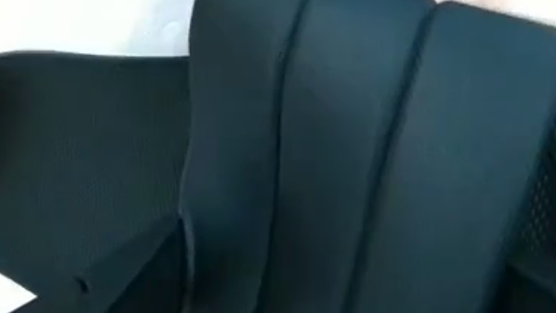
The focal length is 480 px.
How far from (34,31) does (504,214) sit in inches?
9.01

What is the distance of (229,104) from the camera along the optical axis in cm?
9.7

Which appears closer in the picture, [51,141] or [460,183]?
[460,183]

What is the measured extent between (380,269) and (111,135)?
9.0 cm

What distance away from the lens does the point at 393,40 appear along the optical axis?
0.083 m

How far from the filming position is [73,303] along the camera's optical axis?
66 millimetres

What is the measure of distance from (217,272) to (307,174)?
2.9cm

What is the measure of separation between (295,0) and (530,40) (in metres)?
0.041

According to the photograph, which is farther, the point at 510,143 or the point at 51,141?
the point at 51,141

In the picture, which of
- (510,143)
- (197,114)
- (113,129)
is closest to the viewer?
(510,143)

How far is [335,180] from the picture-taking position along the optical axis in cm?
8.8

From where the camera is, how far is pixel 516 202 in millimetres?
78

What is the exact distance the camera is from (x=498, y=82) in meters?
0.079

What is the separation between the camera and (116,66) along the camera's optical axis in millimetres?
146

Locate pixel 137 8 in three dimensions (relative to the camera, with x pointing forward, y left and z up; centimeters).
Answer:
(20.1, 6.0, 6.3)

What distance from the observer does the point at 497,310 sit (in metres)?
0.083

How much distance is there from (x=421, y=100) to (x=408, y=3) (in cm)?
1.7

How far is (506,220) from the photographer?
79mm

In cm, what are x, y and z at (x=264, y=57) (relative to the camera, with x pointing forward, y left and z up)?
(9.2, 0.3, 1.9)

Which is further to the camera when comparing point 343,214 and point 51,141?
point 51,141

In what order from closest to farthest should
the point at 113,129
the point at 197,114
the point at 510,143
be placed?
the point at 510,143 → the point at 197,114 → the point at 113,129

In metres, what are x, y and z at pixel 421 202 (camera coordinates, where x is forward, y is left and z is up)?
(0.083, -0.025, -0.008)

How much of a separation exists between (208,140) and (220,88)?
1.1 cm
